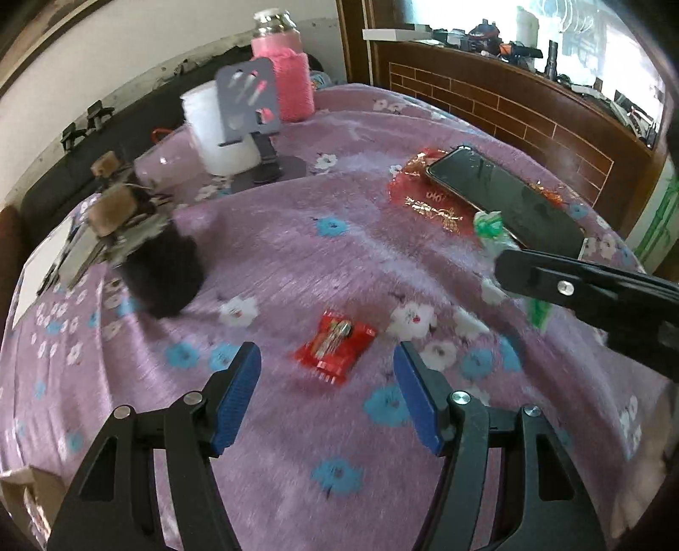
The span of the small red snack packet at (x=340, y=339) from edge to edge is 2.5 cm.
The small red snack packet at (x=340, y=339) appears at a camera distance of 13.1 cm.
